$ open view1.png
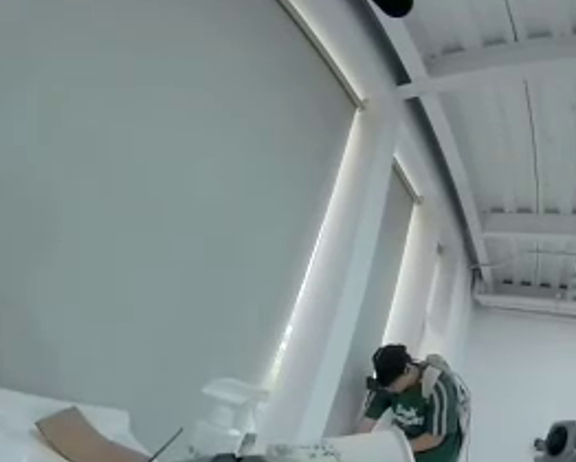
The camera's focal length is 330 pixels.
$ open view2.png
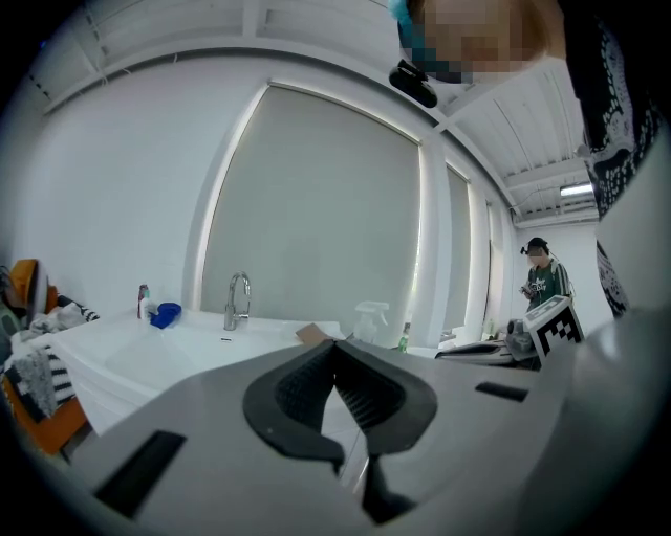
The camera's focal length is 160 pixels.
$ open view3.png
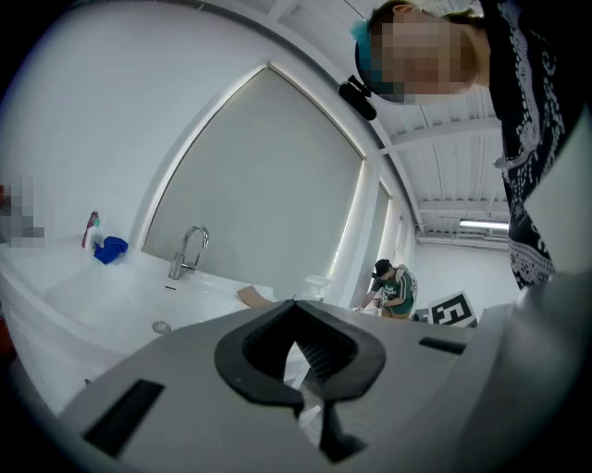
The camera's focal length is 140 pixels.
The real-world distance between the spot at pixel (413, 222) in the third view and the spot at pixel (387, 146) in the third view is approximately 2.41 m.
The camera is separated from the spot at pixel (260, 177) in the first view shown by 1.33 m.
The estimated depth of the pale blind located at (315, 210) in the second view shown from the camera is 0.98 m.
